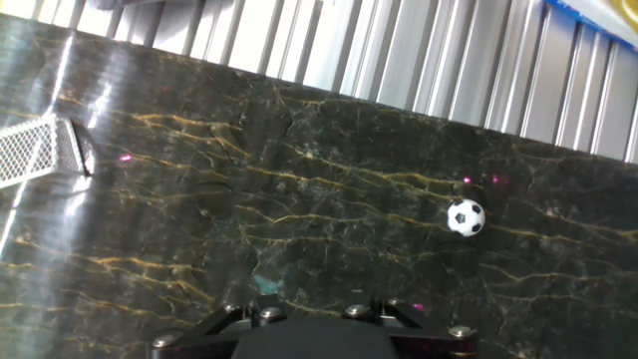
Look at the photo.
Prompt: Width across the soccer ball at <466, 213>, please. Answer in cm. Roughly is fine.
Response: 3 cm.

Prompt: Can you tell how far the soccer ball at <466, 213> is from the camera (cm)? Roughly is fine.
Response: 43 cm.

